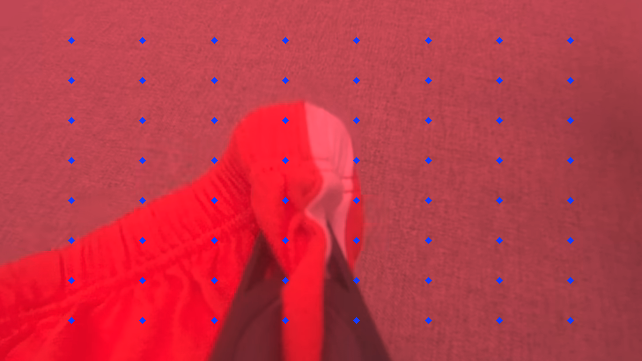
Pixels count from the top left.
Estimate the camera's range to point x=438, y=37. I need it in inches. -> The depth is 8.9 inches.
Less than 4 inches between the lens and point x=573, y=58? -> nope
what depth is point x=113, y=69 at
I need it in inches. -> Depth: 8.4 inches.
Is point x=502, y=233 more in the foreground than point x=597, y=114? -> yep
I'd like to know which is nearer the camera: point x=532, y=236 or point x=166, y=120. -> Point x=532, y=236, I think.
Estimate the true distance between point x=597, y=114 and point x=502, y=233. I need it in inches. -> I get 3.4 inches.
